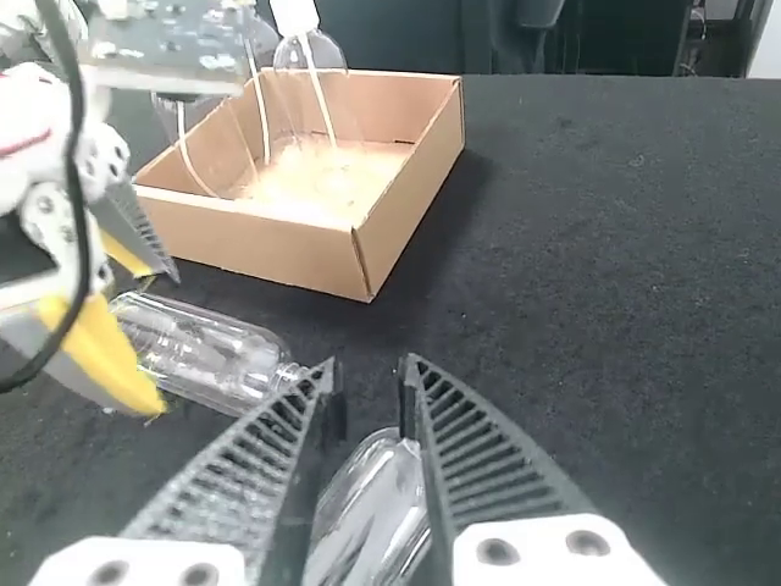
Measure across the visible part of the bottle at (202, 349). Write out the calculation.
Actual span ≈ 4.2 cm
Edges: (187, 397), (214, 312)
Apparent span = sqrt((214 - 187)^2 + (397 - 312)^2) = 89 px
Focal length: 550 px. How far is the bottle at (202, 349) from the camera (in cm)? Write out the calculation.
Distance = focal length * actual span / apparent span = 550 * 4.2 / 89 = 26.0 cm
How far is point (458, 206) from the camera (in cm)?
31.6
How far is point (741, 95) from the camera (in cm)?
34.3
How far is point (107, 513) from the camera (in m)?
0.22
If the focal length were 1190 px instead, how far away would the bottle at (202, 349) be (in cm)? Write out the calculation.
Distance = focal length * actual span / apparent span = 1190 * 4.2 / 89 = 56.2 cm
